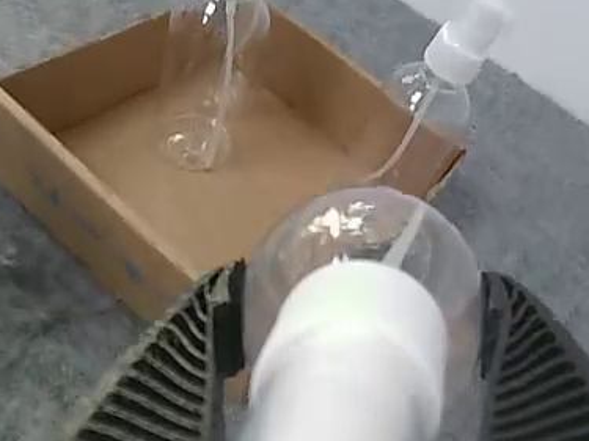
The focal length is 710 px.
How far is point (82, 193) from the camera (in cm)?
30.8
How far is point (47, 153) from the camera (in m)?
0.310
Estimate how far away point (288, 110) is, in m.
0.463
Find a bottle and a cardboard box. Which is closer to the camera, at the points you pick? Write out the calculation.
Bottle: at (214, 19), depth ≈ 34.9 cm
Cardboard box: at (68, 124), depth ≈ 38.9 cm
Depths: 34.9 < 38.9
Closer to the camera: bottle
